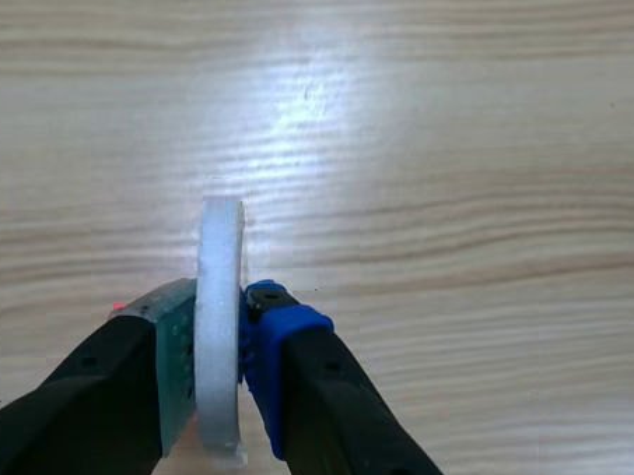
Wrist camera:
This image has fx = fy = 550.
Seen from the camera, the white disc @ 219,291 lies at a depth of 10.7 centimetres.
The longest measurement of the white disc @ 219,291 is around 5.1 centimetres.
